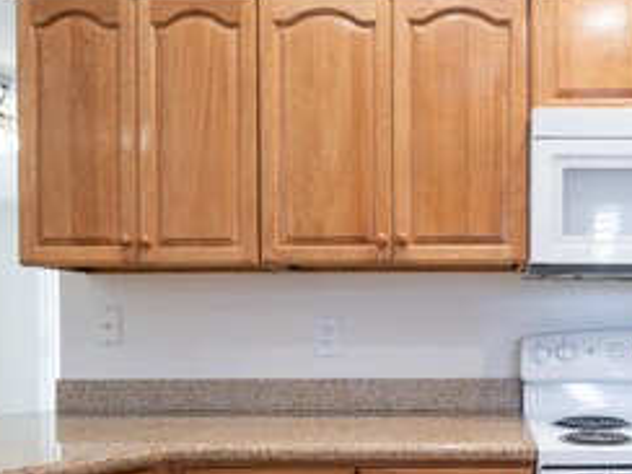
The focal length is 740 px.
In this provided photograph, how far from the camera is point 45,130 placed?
7.31 feet

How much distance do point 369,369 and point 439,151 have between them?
0.71m

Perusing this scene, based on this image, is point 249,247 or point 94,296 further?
point 94,296

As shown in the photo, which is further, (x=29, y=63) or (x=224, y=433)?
(x=29, y=63)

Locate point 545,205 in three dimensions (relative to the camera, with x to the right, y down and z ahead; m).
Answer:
(0.57, -0.08, 1.79)

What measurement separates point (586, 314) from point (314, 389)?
0.86m

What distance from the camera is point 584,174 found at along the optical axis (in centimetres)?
181

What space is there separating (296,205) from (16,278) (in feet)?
19.5

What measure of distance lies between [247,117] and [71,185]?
0.50 m

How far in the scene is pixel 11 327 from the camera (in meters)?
7.42

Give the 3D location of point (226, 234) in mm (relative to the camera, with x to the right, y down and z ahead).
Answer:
(-216, 1, 2089)

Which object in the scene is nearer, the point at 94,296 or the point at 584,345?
the point at 584,345

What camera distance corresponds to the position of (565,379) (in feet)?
6.56

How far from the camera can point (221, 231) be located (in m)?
2.09

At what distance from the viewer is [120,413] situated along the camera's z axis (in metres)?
2.39

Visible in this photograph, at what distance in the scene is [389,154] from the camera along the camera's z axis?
1994 mm

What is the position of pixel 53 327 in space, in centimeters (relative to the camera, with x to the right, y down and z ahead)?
(-224, 85, 731)

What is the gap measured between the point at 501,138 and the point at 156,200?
928 mm

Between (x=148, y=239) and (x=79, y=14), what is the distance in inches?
24.4

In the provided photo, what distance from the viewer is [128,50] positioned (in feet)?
7.21

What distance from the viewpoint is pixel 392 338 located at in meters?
2.26
